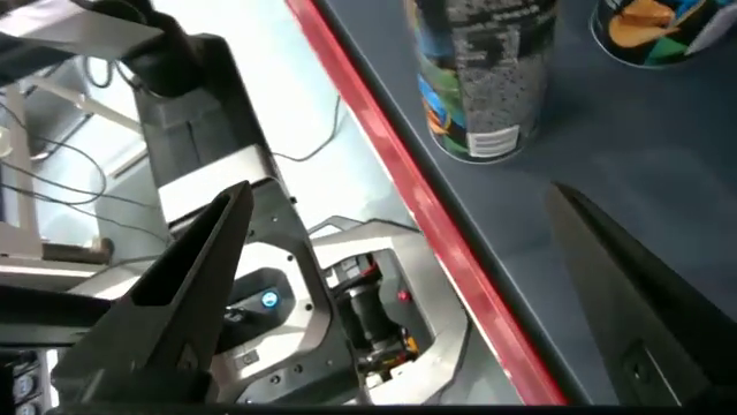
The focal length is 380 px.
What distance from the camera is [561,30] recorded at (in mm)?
237

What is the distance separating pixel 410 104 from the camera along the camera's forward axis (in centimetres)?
25.9

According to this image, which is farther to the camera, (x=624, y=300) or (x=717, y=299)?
(x=717, y=299)

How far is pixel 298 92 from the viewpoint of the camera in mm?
1506

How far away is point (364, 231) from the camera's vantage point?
1.081m

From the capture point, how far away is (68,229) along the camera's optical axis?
1757mm

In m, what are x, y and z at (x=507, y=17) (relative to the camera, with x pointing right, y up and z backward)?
(0.041, 0.055, -0.109)

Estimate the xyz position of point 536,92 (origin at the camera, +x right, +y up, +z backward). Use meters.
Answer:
(0.073, 0.049, -0.161)

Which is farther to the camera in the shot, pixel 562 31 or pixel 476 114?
pixel 562 31

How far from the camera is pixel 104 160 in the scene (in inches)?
69.74

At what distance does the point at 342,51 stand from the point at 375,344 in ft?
2.816

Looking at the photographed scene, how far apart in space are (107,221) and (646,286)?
202.3 cm

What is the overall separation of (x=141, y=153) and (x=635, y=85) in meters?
1.900

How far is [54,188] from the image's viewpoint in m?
1.840

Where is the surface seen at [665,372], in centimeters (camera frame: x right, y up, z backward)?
(5.7, -3.2, -7.0)

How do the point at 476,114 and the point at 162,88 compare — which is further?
the point at 162,88

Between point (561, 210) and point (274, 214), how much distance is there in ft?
1.244

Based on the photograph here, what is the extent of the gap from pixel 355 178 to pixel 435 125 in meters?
1.131

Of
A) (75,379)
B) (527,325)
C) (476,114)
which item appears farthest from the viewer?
(527,325)

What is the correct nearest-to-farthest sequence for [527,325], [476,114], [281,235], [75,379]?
1. [75,379]
2. [476,114]
3. [527,325]
4. [281,235]

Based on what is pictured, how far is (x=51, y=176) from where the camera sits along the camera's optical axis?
6.167ft

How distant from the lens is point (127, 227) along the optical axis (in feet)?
5.370

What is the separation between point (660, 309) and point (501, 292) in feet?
0.471
